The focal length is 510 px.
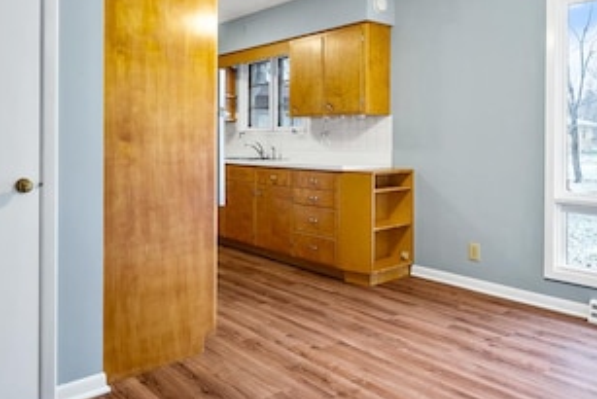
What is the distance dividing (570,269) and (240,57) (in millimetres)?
3860

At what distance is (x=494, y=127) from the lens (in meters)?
3.84

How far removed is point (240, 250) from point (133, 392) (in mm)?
2994

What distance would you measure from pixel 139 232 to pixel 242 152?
3797 millimetres

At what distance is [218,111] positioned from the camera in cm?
271

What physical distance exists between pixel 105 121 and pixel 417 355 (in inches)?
78.0

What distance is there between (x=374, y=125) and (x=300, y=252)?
133 centimetres

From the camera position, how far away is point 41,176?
2.05 meters

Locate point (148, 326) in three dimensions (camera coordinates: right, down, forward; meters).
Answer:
(-0.74, 0.60, 2.55)

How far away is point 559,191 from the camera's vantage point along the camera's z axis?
11.6ft

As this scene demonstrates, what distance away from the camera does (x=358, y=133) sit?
487 cm

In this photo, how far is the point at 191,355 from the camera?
2738 millimetres

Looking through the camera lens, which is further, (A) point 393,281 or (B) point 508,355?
(A) point 393,281

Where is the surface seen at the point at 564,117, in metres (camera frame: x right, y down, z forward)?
(1.76, -0.56, 3.48)

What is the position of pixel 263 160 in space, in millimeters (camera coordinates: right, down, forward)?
(-401, -451, 5631)

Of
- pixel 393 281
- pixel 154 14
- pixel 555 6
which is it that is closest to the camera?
pixel 154 14

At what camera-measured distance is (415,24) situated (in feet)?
14.0

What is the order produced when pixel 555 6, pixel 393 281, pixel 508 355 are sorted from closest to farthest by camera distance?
pixel 508 355 < pixel 555 6 < pixel 393 281

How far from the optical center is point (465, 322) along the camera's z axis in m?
3.37

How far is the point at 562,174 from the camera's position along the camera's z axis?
11.6ft

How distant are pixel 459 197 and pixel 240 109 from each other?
3.02 m

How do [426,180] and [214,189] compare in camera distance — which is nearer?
[214,189]

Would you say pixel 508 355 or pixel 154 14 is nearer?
pixel 154 14
